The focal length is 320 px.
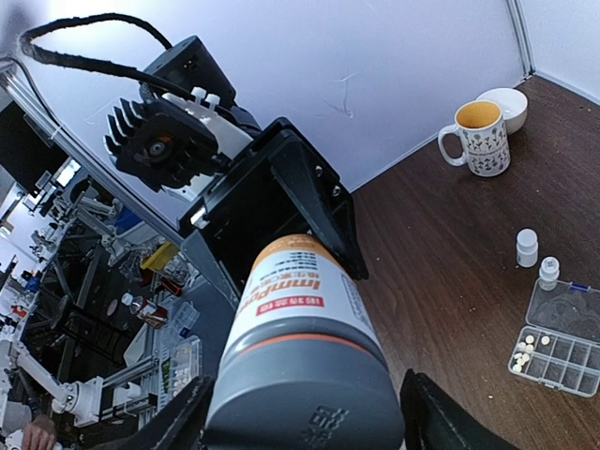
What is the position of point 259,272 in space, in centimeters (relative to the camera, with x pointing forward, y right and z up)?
(12.3, -1.8, -1.9)

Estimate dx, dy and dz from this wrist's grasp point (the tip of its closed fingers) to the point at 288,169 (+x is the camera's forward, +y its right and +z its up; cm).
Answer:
(6.9, -1.0, 8.2)

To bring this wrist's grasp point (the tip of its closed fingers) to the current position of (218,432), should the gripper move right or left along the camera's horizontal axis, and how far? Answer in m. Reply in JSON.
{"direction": "left", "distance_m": 0.022}

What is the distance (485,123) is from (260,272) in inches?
21.11

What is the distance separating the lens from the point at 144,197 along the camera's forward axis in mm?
675

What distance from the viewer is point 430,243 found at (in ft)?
1.701

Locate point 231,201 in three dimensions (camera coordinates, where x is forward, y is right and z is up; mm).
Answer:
(178, -42, 12)

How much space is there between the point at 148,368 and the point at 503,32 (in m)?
1.250

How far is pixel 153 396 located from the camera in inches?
24.67

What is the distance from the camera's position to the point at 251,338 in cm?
7.7

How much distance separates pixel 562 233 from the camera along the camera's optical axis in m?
0.380

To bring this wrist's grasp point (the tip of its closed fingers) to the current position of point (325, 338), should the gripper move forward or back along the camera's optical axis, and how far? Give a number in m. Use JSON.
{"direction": "back", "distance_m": 0.020}

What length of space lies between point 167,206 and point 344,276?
68.0cm

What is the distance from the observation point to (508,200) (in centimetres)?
47.4

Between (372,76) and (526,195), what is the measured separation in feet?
1.272

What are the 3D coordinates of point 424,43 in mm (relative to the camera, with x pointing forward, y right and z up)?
(585, 261, 390)

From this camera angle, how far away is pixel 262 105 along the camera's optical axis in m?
0.606

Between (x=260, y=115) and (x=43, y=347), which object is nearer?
(x=260, y=115)

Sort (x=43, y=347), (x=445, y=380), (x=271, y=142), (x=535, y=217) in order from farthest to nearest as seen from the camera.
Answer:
(x=43, y=347) → (x=535, y=217) → (x=445, y=380) → (x=271, y=142)

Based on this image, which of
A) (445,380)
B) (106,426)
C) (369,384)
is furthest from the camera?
(106,426)

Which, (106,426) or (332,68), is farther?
(106,426)

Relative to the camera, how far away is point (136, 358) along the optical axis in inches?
43.92

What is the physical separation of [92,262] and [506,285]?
4437mm

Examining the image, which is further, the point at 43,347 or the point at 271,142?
the point at 43,347

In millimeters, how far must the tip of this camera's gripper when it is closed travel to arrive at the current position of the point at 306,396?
37

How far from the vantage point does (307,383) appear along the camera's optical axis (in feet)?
0.194

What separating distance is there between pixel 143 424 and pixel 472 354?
2.407 feet
